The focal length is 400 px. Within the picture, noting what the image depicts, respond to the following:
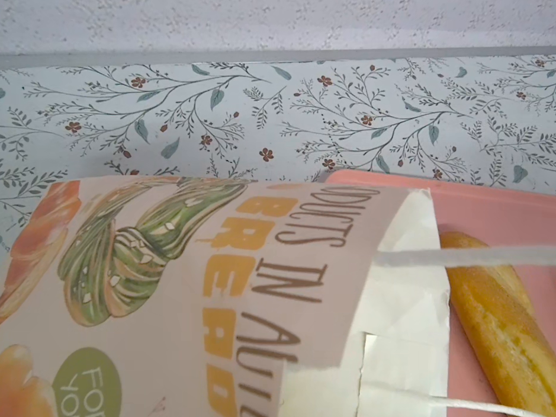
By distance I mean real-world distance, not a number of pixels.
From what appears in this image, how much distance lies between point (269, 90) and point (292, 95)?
30 millimetres

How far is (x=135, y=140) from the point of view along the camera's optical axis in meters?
0.438

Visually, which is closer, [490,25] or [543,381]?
[543,381]

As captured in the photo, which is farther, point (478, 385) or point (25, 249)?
point (478, 385)

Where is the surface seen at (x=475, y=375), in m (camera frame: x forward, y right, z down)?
(0.381, 0.187, 0.150)

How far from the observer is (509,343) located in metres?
0.352

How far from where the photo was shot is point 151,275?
0.471 ft

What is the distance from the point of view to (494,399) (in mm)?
373

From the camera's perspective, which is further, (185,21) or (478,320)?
(185,21)

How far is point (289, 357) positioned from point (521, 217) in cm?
48.5

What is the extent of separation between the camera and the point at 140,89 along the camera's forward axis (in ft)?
1.550

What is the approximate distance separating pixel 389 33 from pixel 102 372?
610 mm

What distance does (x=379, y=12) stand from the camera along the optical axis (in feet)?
1.914

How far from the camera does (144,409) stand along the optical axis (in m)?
0.118

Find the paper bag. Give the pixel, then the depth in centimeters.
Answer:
[157,307], 13.4 centimeters

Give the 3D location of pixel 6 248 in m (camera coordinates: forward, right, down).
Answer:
(0.355, -0.249, 0.035)

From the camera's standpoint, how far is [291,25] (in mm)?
561

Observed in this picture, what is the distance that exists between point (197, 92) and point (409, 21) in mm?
340
